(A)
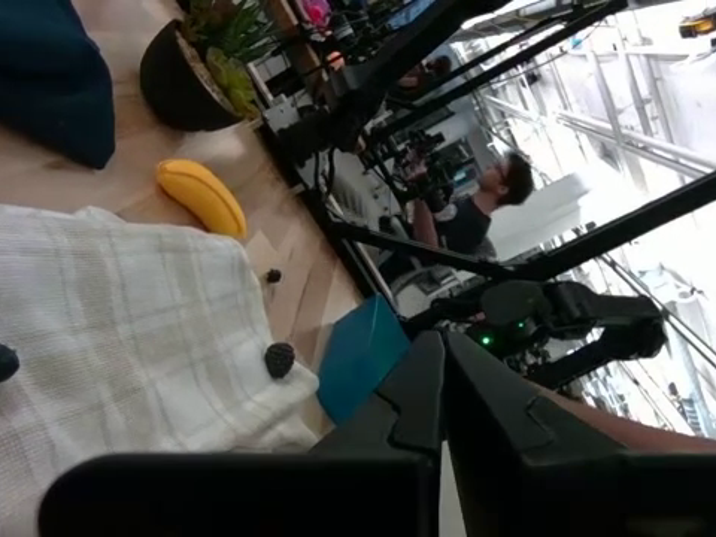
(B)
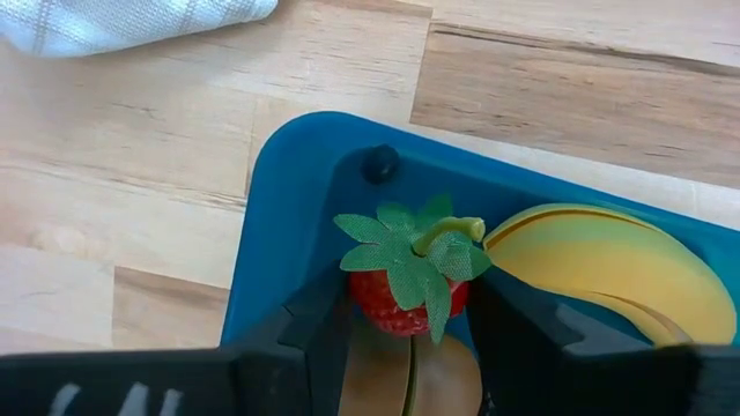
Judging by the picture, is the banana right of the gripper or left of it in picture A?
Left.

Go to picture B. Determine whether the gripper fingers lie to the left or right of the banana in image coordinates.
Left.

